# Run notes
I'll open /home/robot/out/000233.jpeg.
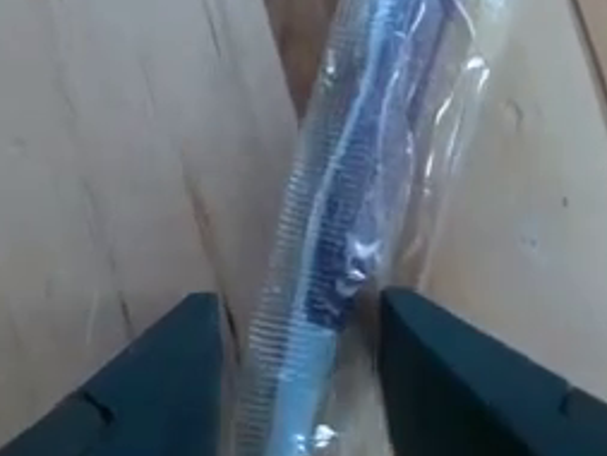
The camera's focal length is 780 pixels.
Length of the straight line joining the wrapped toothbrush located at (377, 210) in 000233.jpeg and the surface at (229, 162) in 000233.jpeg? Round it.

0.02 metres

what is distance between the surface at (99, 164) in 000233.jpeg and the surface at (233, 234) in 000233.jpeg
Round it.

0.02 metres

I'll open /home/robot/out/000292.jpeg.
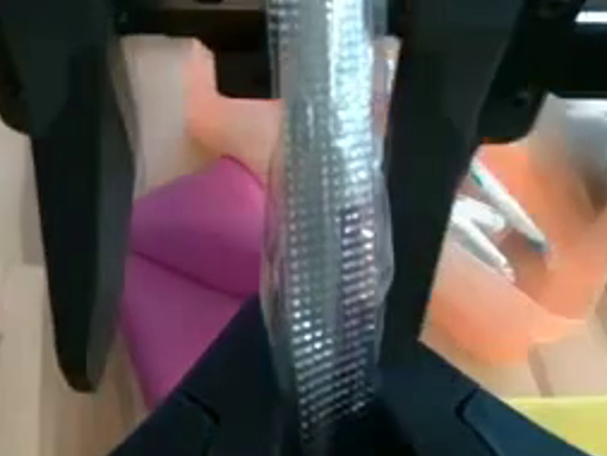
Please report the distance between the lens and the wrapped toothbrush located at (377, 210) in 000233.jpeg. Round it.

0.10 metres

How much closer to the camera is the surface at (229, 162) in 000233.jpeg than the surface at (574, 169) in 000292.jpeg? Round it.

0.44 metres

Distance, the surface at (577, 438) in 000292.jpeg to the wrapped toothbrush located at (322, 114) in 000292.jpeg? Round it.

0.35 metres

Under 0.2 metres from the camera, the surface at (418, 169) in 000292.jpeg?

yes

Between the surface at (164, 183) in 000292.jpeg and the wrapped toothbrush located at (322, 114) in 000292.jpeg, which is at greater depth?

the surface at (164, 183) in 000292.jpeg

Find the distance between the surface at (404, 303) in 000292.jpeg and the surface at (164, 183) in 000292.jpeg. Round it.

0.32 metres

